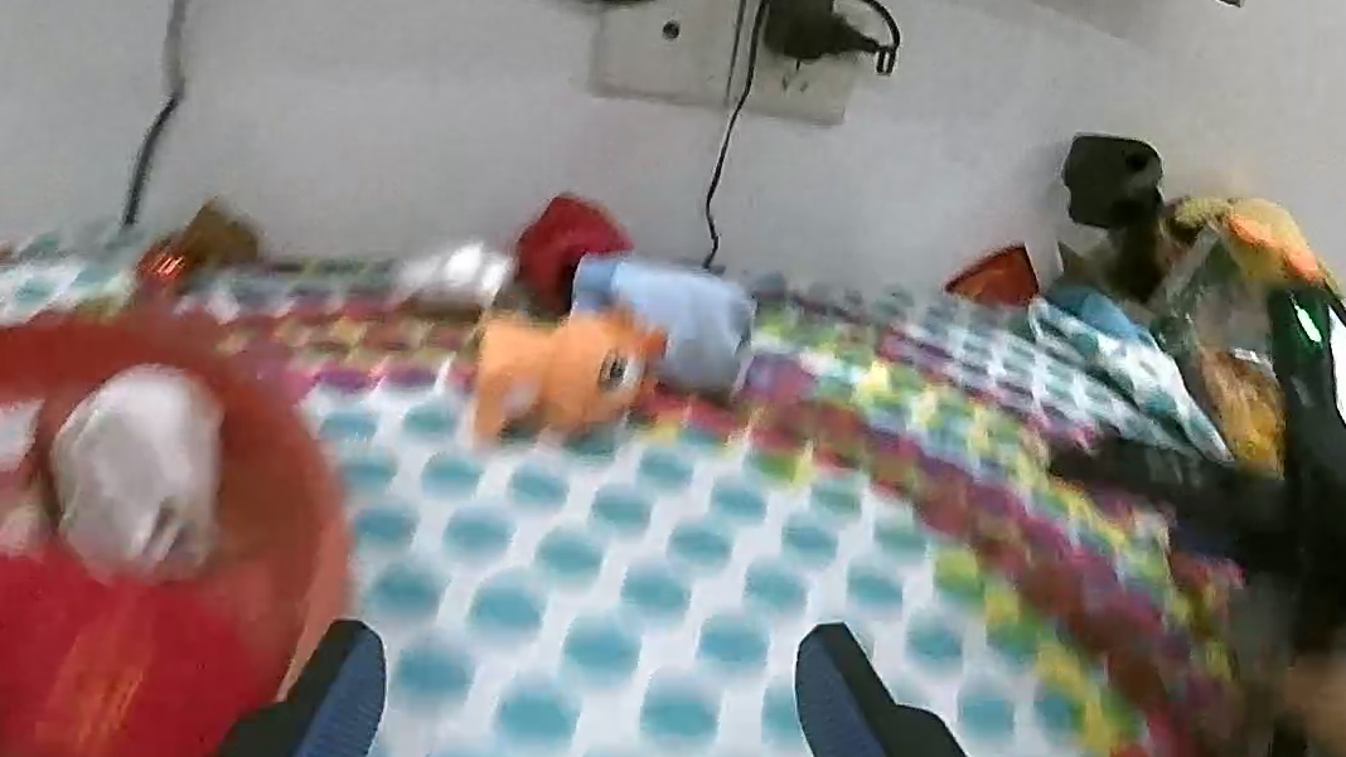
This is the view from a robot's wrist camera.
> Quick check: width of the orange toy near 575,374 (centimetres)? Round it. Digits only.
5
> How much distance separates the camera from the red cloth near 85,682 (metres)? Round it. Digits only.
0.14
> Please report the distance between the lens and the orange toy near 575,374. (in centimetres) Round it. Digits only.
31
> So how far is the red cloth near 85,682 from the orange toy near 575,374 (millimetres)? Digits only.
215
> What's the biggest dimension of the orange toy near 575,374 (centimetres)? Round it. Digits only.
7
